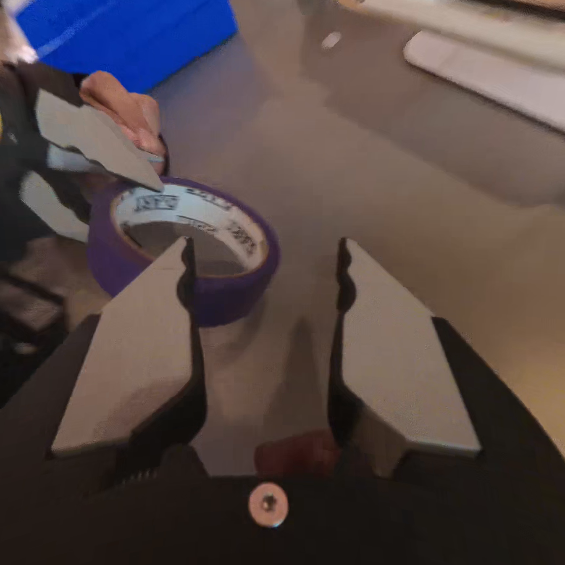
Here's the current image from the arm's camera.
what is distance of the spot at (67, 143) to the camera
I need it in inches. about 7.1 in
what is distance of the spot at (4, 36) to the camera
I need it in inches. about 122.9 in
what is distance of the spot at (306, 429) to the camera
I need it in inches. about 8.8 in
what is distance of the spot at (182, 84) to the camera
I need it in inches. about 17.2 in
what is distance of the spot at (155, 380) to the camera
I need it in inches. about 2.8 in
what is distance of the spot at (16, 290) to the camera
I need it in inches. about 26.4 in
